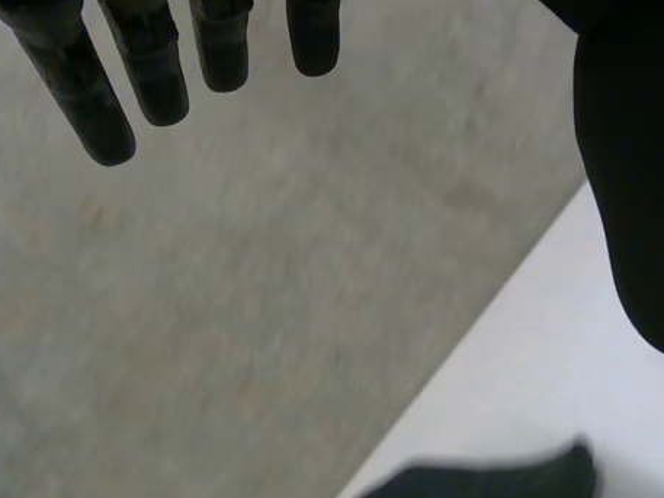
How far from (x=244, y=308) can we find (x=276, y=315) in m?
0.036

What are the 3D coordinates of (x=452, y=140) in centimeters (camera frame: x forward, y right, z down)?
(66.6, 13.9, -12.5)

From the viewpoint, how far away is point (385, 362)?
0.650 m

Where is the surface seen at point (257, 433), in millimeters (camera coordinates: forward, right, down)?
(630, -83, 208)

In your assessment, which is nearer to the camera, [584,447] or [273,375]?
[584,447]

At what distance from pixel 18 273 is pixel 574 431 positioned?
55.4 cm

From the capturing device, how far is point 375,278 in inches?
25.62

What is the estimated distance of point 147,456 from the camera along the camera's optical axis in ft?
2.015

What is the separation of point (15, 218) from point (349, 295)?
14.49 inches

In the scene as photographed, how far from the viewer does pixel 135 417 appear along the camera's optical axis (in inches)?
24.16

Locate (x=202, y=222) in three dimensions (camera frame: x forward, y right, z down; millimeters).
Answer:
(627, -142, -28)

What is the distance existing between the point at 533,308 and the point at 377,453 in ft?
0.781

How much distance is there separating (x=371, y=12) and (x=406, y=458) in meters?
0.487

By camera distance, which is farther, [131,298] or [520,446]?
[131,298]

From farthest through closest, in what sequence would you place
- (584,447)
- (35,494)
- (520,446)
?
(35,494) > (520,446) > (584,447)

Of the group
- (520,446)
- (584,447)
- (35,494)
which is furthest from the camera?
(35,494)

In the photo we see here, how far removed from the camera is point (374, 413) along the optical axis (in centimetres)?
64.7

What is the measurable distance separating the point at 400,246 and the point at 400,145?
0.375 feet

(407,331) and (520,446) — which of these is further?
(407,331)

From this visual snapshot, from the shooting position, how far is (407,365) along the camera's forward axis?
2.143ft

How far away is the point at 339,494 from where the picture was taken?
0.639m

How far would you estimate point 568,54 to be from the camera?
68.6 cm

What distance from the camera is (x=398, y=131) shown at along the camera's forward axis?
2.159 ft
